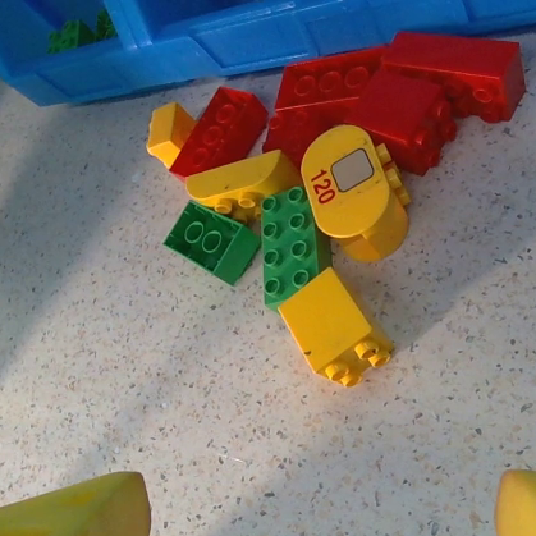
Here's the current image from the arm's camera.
Q1. Cropping slivers off the image's lower edge, which object is lost sooner, the green brick @ (211, 239) or the small yellow brick @ (172, 122)?
A1. The green brick.

Q2. Treating the picture as a map oriented with south at the top, which is further south: the small yellow brick @ (172, 122) or the green brick @ (211, 239)?
A2. The small yellow brick.

